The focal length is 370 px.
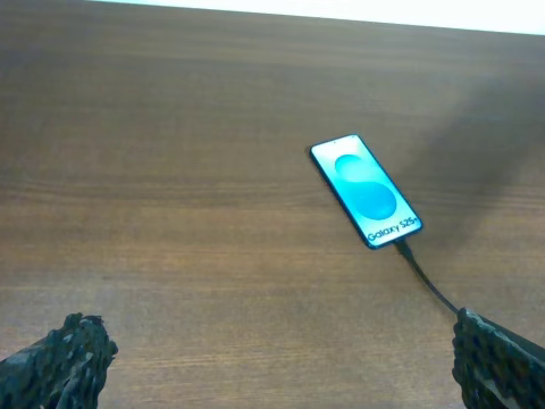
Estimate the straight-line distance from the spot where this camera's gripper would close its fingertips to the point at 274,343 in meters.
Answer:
0.268

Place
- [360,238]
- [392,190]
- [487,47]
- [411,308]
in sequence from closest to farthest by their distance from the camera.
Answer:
[411,308] → [360,238] → [392,190] → [487,47]

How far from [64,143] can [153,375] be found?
300 mm

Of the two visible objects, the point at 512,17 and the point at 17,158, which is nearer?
the point at 17,158

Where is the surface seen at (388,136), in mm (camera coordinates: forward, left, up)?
(510, -163, 94)

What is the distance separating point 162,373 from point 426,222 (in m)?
0.327

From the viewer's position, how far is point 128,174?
0.438 meters

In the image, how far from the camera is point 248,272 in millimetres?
383

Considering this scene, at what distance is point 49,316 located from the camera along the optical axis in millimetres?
343

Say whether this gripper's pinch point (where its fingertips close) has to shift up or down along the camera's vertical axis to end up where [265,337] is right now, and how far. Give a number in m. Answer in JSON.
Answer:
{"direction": "down", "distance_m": 0.092}

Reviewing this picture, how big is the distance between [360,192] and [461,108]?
0.257 m

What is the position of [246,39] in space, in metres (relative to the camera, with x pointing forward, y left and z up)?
(0.608, 0.042, 0.272)

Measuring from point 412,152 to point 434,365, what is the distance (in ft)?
0.896

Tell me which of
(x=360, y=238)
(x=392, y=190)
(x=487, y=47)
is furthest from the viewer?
(x=487, y=47)

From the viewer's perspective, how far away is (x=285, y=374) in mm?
331

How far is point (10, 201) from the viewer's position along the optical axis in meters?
0.405

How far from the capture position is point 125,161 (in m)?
0.448

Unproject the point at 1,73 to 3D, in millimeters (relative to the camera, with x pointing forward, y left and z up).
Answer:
(514, 371, 180)

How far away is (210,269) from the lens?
38.1 centimetres

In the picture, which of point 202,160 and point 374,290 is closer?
point 374,290

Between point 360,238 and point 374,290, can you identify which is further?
point 360,238

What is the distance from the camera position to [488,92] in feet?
1.932

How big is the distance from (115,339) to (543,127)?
64.8cm

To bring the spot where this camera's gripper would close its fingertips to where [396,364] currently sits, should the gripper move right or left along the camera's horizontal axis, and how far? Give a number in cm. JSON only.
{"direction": "right", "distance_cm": 11.5}

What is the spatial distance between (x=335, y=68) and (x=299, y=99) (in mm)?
100

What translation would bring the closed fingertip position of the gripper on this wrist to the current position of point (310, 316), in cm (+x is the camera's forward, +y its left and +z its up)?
(26.7, -3.5, -7.6)

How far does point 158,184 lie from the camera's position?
433 mm
